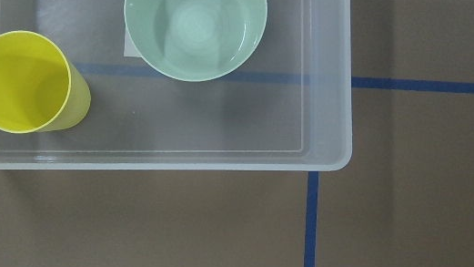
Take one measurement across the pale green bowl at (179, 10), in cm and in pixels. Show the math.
True span ≈ 12.0 cm
Endpoints: (125, 10), (267, 10)
Span in pixels = 267 − 125 = 142 px
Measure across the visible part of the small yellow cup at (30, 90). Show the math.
True span ≈ 8.3 cm
Endpoints: (30, 32), (30, 131)
Span in pixels = 131 − 32 = 99 px
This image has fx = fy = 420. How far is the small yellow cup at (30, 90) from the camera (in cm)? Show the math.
Distance from the camera = focal length × true span / span in pixels = 420 × 8.3 / 99 = 35.2 cm
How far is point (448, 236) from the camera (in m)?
0.391
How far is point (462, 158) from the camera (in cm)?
39.2
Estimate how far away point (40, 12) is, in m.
0.398
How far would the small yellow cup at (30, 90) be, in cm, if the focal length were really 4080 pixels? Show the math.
Distance from the camera = focal length × true span / span in pixels = 4080 × 8.3 / 99 = 342.1 cm
